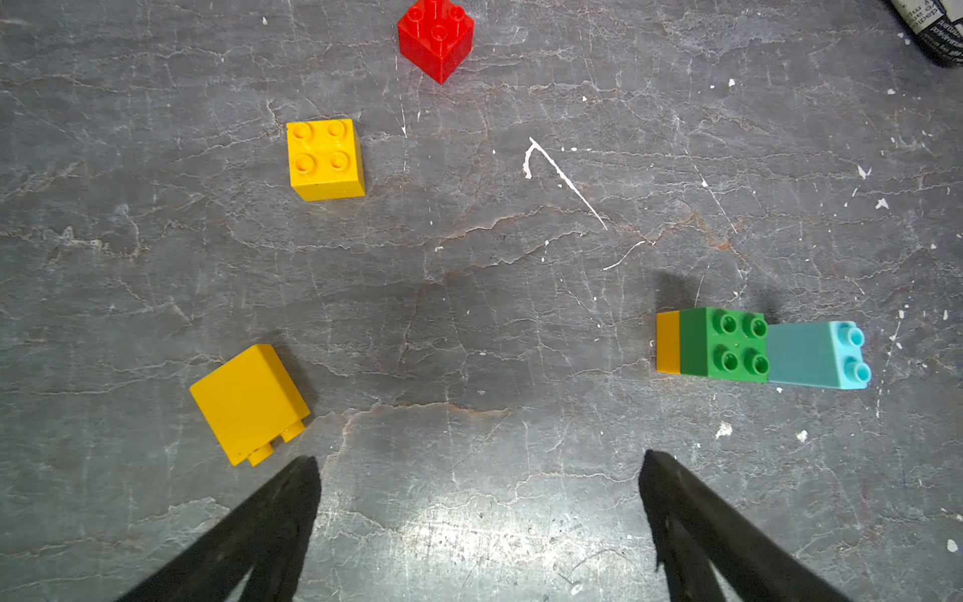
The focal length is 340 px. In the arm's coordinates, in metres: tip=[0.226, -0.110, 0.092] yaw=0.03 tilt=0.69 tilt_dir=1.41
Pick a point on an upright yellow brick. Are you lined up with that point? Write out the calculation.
Upright yellow brick: pixel (322, 159)
Spot straight below the gripper: (456, 426)
Error right in the image ≈ -0.069 m
Error up in the image ≈ 0.123 m
Image right, in the arm's axes = (cos(yaw), sin(yaw)) = (cos(0.03), sin(0.03)) = (1.000, 0.030)
Image up, in the arm's axes = (-sin(yaw), cos(yaw)) = (-0.030, 1.000)
Move = error right × image right + error up × image up = -0.069 × (1.000, 0.030) + 0.123 × (-0.030, 1.000) = (-0.073, 0.121) m
New position = tip + move = (0.226, -0.110) + (-0.073, 0.121) = (0.153, 0.011) m
Distance to move = √((-0.073)² + 0.121²) = 0.141 m
Lined up (within 0.02 m)? 0.141 ≥ 0.02, so no
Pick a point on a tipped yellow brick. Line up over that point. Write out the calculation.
Tipped yellow brick: pixel (247, 401)
Spot straight below the gripper: (456, 426)
Error right in the image ≈ -0.094 m
Error up in the image ≈ 0.015 m
Image right, in the arm's axes = (cos(yaw), sin(yaw)) = (cos(0.03), sin(0.03)) = (1.000, 0.030)
Image up, in the arm's axes = (-sin(yaw), cos(yaw)) = (-0.030, 1.000)
Move = error right × image right + error up × image up = -0.094 × (1.000, 0.030) + 0.015 × (-0.030, 1.000) = (-0.094, 0.012) m
New position = tip + move = (0.226, -0.110) + (-0.094, 0.012) = (0.132, -0.098) m
Distance to move = √((-0.094)² + 0.012²) = 0.095 m
Already lined up (within 0.02 m)? 0.095 ≥ 0.02, so no
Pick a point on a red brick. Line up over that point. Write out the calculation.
Red brick: pixel (437, 36)
Spot straight below the gripper: (456, 426)
Error right in the image ≈ -0.015 m
Error up in the image ≈ 0.194 m
Image right, in the arm's axes = (cos(yaw), sin(yaw)) = (cos(0.03), sin(0.03)) = (1.000, 0.030)
Image up, in the arm's axes = (-sin(yaw), cos(yaw)) = (-0.030, 1.000)
Move = error right × image right + error up × image up = -0.015 × (1.000, 0.030) + 0.194 × (-0.030, 1.000) = (-0.021, 0.194) m
New position = tip + move = (0.226, -0.110) + (-0.021, 0.194) = (0.205, 0.084) m
Distance to move = √((-0.021)² + 0.194²) = 0.195 m
Already lined up (within 0.02 m)? 0.195 ≥ 0.02, so no
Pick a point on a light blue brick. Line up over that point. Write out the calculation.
Light blue brick: pixel (818, 353)
Spot straight below the gripper: (456, 426)
Error right in the image ≈ 0.186 m
Error up in the image ≈ 0.033 m
Image right, in the arm's axes = (cos(yaw), sin(yaw)) = (cos(0.03), sin(0.03)) = (1.000, 0.030)
Image up, in the arm's axes = (-sin(yaw), cos(yaw)) = (-0.030, 1.000)
Move = error right × image right + error up × image up = 0.186 × (1.000, 0.030) + 0.033 × (-0.030, 1.000) = (0.185, 0.039) m
New position = tip + move = (0.226, -0.110) + (0.185, 0.039) = (0.411, -0.071) m
Distance to move = √(0.185² + 0.039²) = 0.189 m
Already lined up (within 0.02 m)? 0.189 ≥ 0.02, so no
